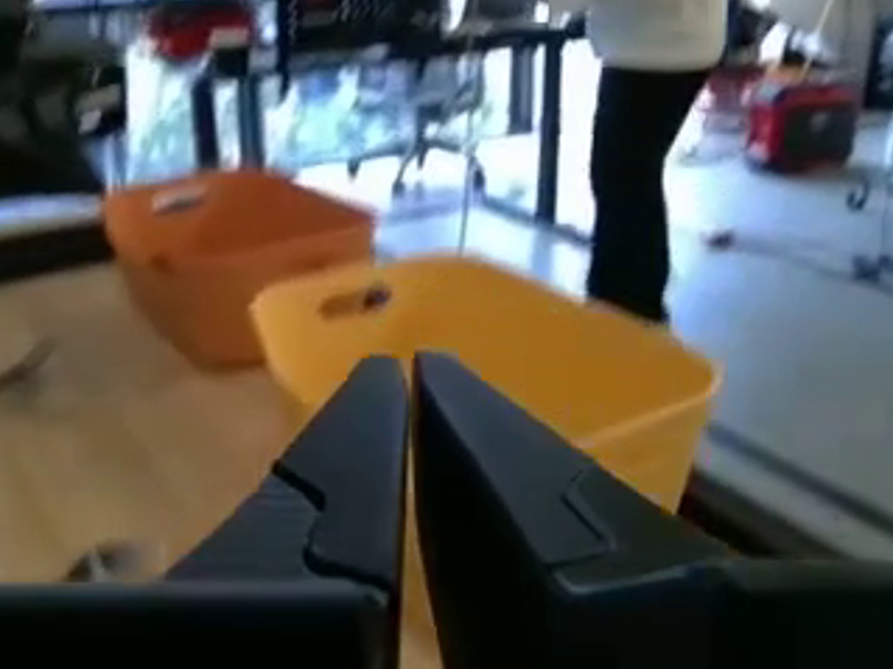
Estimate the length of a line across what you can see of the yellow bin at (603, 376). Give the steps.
Physical size: about 22.2 cm
Edge pixels: (255, 299), (706, 421)
Apparent size = sqrt((706 - 255)^2 + (421 - 299)^2) = 467 px
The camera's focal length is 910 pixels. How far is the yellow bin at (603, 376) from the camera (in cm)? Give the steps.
Depth = focal length * physical size / apparent size = 910 * 22.2 / 467 = 43.3 cm
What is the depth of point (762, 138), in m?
4.238
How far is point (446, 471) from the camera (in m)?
0.080
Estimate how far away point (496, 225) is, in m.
3.664
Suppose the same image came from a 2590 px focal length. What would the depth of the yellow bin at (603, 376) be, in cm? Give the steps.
Depth = focal length * physical size / apparent size = 2590 * 22.2 / 467 = 123.1 cm
